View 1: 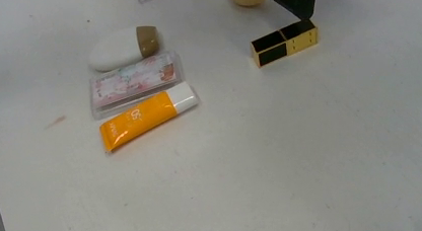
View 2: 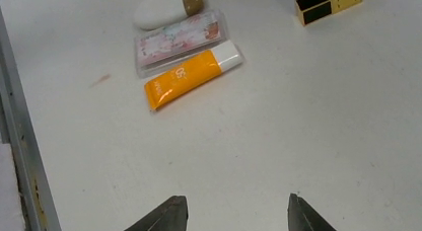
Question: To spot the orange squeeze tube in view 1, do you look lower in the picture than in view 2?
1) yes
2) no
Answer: 1

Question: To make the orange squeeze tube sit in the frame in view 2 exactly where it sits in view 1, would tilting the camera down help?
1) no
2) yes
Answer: 1

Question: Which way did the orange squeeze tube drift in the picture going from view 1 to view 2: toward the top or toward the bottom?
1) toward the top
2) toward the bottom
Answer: 1

